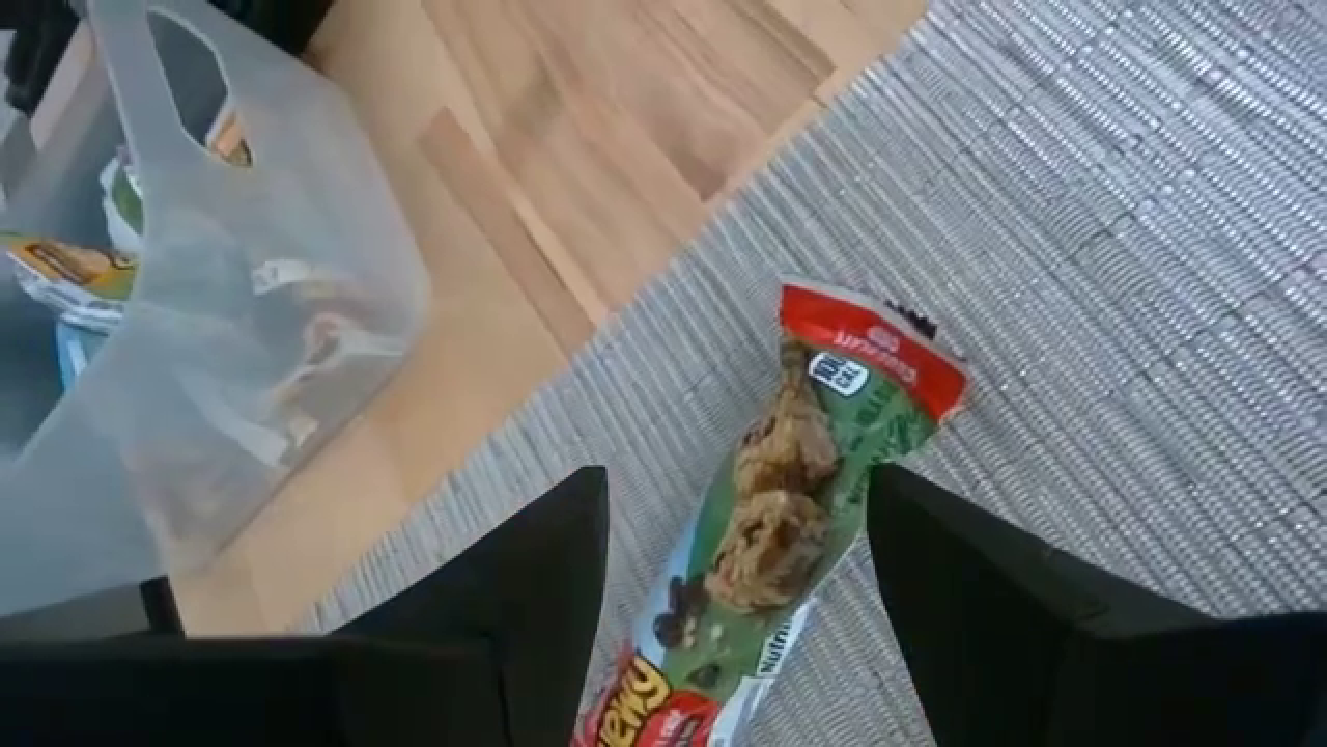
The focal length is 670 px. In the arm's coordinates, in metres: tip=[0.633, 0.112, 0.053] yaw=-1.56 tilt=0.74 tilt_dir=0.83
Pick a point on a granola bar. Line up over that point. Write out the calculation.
Granola bar: at (799, 488)
Spot straight below the gripper: (797, 485)
Gap right in the image ≈ 0.001 m
Gap up in the image ≈ -0.001 m
Image right, in the arm's axes = (cos(yaw), sin(yaw)) = (cos(-1.56), sin(-1.56)) = (0.011, -1.000)
Image up, in the arm's axes = (-sin(yaw), cos(yaw)) = (1.000, 0.011)
Move = gap right × image right + gap up × image up = 0.001 × (0.011, -1.000) + (-0.001) × (1.000, 0.011) = (-0.001, -0.001) m
New position = tip + move = (0.633, 0.112) + (-0.001, -0.001) = (0.632, 0.111) m
Length of the move = √((-0.001)² + (-0.001)²) = 0.001 m
Already lined up (within 0.02 m)? 0.001 < 0.02, so yes
